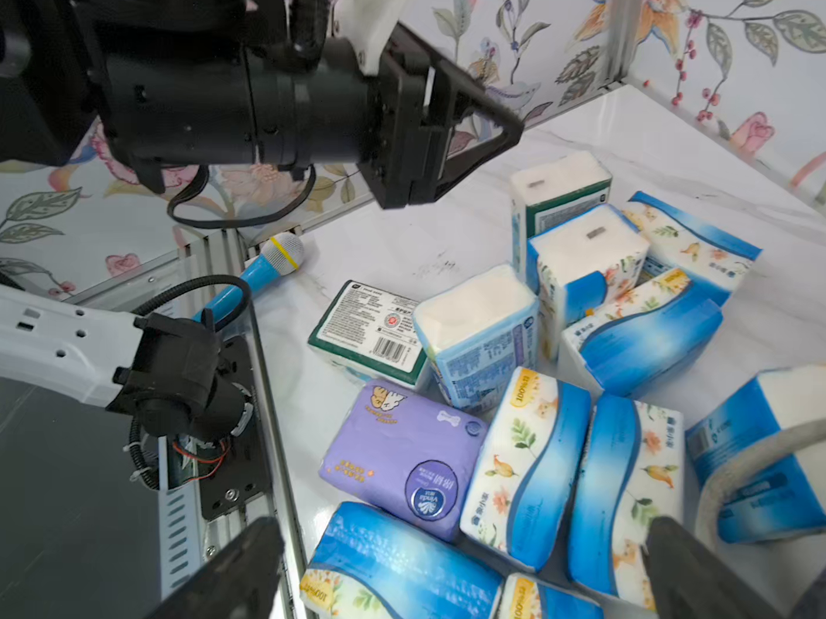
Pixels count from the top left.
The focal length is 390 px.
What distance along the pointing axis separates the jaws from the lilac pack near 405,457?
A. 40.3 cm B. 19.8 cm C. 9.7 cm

B

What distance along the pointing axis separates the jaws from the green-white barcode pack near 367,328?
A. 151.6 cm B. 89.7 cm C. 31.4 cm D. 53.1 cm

C

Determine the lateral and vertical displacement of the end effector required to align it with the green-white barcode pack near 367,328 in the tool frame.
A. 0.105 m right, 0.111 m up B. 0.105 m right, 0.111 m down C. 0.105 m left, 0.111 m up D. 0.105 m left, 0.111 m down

D

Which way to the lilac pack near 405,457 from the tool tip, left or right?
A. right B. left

B

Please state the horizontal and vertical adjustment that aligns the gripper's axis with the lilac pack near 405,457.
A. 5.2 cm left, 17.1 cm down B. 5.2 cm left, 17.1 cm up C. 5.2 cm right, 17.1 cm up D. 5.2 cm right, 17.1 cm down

A

